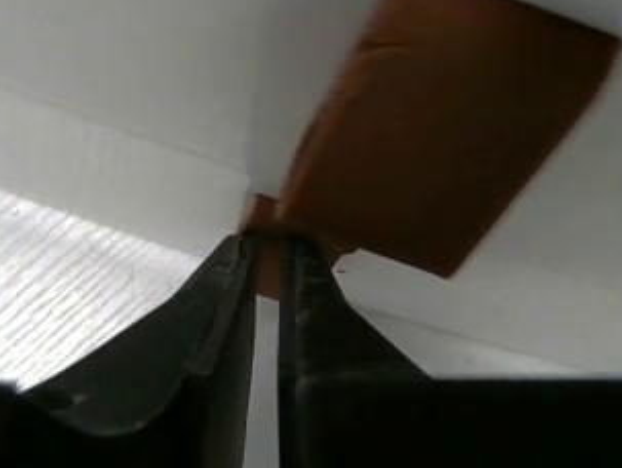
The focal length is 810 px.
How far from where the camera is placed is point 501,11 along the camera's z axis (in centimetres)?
9.4

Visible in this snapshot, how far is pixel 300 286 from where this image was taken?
0.393ft

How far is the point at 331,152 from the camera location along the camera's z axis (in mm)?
119

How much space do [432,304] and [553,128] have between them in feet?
0.26

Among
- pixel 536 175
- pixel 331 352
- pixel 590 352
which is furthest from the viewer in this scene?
pixel 590 352

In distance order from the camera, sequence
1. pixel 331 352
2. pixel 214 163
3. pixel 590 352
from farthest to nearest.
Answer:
pixel 590 352
pixel 214 163
pixel 331 352

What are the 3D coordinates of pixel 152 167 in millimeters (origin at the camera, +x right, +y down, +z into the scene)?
(-32, -13, 160)

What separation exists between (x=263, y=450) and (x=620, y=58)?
0.392ft

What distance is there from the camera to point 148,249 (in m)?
0.19

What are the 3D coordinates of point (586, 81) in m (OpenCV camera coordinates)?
(0.034, -0.019, 0.098)

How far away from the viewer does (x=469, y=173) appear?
0.380 ft

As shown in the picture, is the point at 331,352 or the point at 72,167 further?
the point at 72,167

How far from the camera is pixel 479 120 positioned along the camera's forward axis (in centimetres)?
10.8

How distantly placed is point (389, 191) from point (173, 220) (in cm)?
7.0

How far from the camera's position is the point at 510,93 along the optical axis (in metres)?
0.10

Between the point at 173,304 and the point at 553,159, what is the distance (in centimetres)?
6.0

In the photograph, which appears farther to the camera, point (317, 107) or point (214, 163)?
point (214, 163)

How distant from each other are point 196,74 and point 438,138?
0.132 feet

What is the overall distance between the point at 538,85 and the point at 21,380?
6.9 cm

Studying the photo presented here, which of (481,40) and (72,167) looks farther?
(72,167)

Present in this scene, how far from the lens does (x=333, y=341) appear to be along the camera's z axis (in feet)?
0.32

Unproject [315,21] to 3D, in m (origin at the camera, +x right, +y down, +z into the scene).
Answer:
(0.001, -0.028, 0.106)

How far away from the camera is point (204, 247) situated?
0.18 metres
